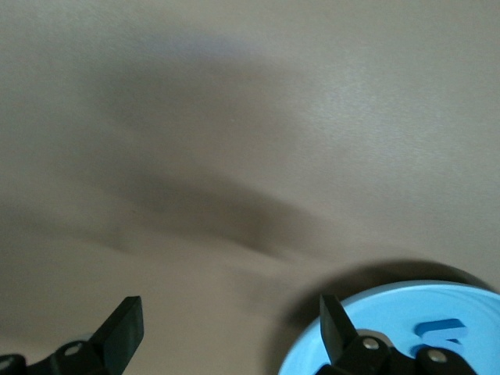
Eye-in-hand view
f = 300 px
Prompt: Tell me the distance from the viewpoint to the blue plate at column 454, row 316.
Response: 21.0 centimeters.

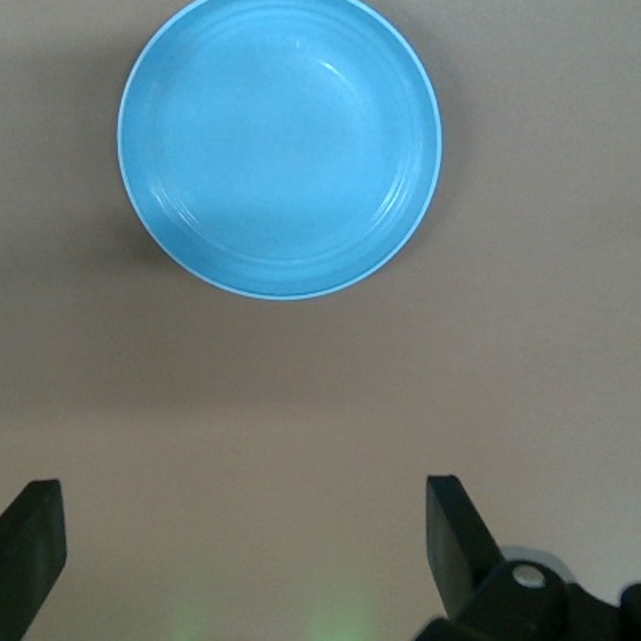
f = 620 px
Prompt: Tell me the distance from the viewpoint to the blue plate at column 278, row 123.
Response: 38.6 centimeters.

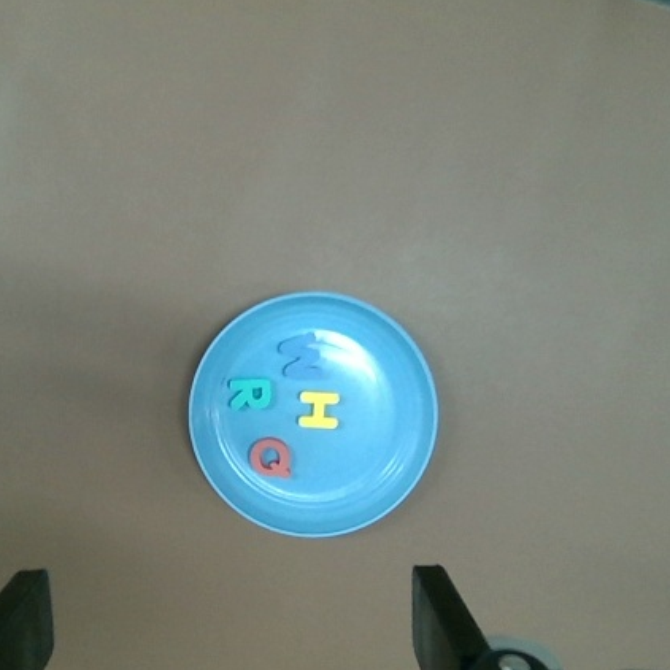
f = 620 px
Prompt: Tell me the distance from the viewpoint to the blue plate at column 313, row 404.
Response: 50.3 centimeters.

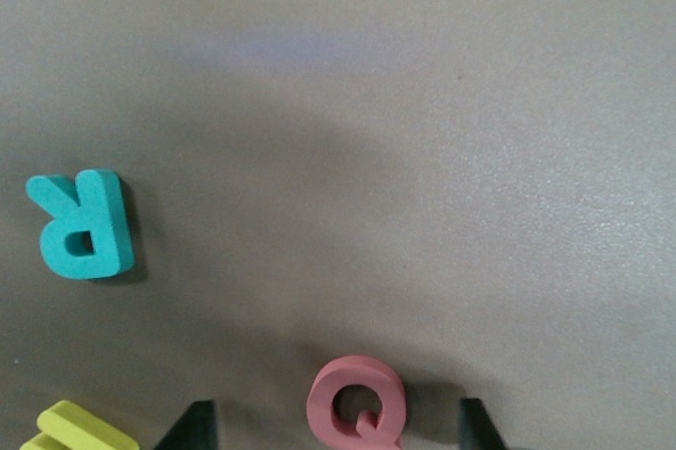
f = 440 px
Prompt: Tell me the distance from the viewpoint to the blue letter.
Response: 13.6 centimeters.

